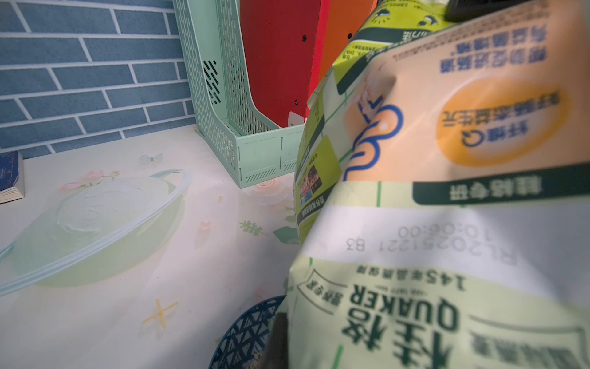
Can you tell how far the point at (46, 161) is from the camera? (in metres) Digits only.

0.381

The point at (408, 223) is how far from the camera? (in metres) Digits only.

0.062

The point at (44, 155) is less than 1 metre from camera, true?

yes

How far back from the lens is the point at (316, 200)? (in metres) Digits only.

0.128

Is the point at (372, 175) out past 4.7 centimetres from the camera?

yes

